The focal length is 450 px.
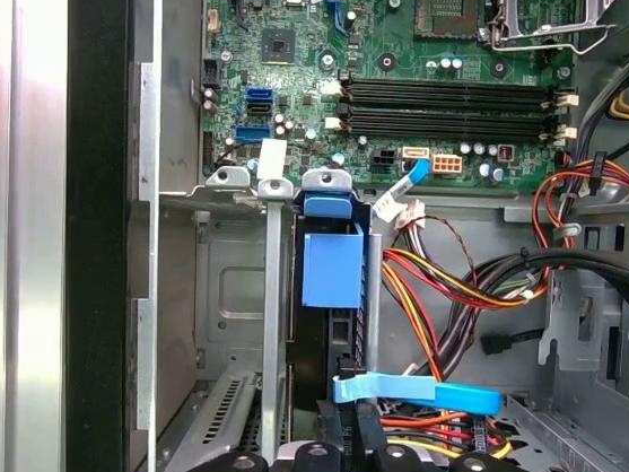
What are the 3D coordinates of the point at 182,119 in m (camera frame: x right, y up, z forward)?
(-0.076, 0.067, 0.258)

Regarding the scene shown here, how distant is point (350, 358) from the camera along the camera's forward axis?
0.16 meters

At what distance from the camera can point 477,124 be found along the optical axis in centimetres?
29.5

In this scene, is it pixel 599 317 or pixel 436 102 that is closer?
pixel 599 317

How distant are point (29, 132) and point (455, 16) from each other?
0.30m

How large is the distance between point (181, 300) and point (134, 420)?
12.6 centimetres

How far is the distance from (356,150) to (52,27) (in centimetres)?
22.8

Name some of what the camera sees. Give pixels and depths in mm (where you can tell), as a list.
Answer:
- blue flat cable (419, 395)
- disk (331, 270): 158 mm

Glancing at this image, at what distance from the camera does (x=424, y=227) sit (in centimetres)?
29.7

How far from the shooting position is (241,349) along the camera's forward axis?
313 mm

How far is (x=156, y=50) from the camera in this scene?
14.7cm

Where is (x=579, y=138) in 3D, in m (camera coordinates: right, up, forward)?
(0.176, 0.065, 0.295)

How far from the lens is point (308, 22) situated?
0.30m

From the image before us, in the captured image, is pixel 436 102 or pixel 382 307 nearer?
pixel 436 102

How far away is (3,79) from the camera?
1.025 ft

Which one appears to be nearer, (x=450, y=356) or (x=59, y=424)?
(x=450, y=356)

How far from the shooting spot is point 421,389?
0.15 metres

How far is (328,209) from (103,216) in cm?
7.2
